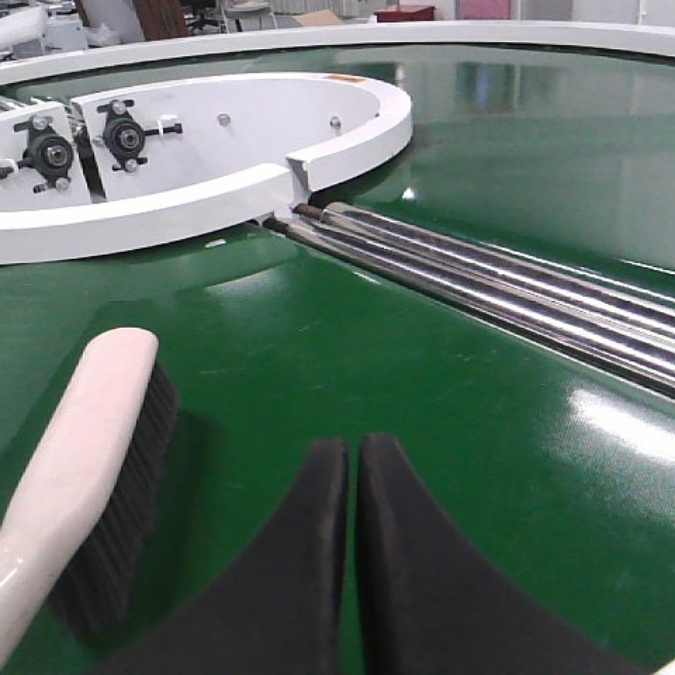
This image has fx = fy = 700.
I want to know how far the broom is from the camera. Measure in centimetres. 27
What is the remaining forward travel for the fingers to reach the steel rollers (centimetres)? 34
